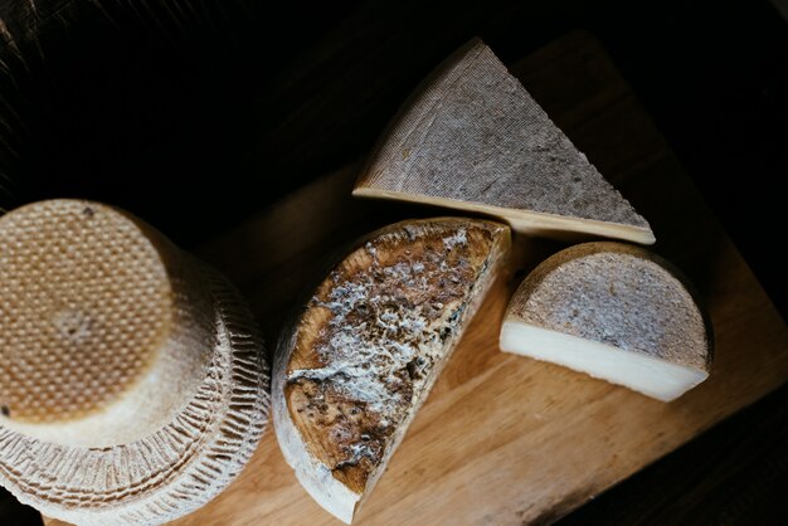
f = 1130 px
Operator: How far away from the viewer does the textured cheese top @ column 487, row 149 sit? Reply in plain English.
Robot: The textured cheese top @ column 487, row 149 sits about 27.9 in away.
